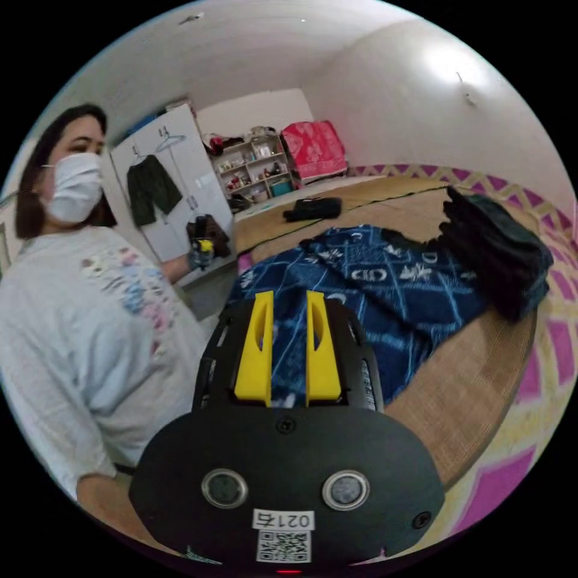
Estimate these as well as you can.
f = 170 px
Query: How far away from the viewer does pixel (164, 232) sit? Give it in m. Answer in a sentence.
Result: The distance between the lens and pixel (164, 232) is 1.927 metres.
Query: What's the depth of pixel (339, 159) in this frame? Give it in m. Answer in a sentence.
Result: From where the picture was taken, pixel (339, 159) is about 2.177 metres away.
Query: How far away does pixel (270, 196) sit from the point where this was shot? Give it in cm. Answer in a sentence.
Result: Pixel (270, 196) is at a depth of 252.9 centimetres.
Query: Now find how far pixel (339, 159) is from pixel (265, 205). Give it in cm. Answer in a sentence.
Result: Taking depth into account, pixel (265, 205) and pixel (339, 159) are 154.2 centimetres apart.
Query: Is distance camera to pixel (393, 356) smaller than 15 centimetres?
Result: No
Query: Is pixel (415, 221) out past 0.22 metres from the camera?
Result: Yes
